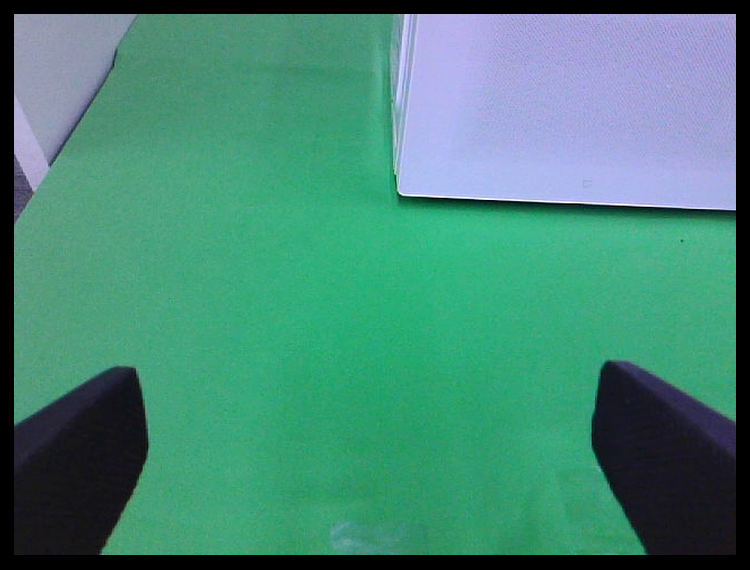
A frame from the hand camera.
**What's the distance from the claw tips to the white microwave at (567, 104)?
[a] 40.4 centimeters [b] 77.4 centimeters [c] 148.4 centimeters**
[a]

